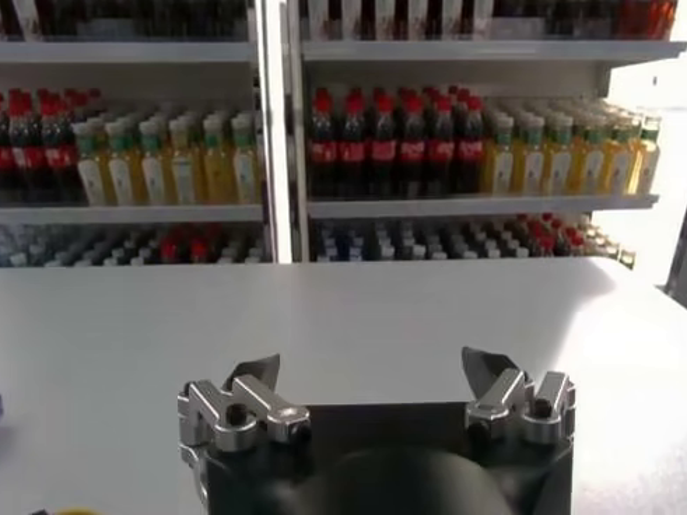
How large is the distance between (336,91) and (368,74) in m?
0.106

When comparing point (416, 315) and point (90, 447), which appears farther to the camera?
point (416, 315)

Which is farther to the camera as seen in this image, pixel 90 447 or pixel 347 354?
pixel 347 354

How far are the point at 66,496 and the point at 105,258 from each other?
3.605ft

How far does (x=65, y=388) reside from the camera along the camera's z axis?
15.33 inches

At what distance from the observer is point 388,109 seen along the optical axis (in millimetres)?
1085

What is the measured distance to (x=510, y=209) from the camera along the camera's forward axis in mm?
1125

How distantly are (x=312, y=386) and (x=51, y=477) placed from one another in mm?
186

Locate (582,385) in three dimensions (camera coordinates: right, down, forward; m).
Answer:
(0.200, 0.107, 0.377)

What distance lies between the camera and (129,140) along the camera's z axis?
111.6cm

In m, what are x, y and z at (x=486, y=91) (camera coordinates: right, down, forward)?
(0.433, -0.501, 1.387)

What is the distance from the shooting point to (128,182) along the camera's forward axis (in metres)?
1.120

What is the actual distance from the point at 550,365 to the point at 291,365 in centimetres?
23.0

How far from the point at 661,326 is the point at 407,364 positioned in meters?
0.271

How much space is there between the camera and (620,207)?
44.52 inches

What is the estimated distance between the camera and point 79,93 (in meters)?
1.272

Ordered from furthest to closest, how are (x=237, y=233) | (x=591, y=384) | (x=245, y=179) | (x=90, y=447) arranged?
(x=237, y=233) → (x=245, y=179) → (x=591, y=384) → (x=90, y=447)

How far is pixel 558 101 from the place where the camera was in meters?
1.284

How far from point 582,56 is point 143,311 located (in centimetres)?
105.4

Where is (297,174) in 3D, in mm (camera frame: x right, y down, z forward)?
(-101, -184, 1034)

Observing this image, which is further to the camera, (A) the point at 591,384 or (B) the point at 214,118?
(B) the point at 214,118

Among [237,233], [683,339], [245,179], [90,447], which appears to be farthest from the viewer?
[237,233]

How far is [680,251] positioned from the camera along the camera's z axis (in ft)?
3.514
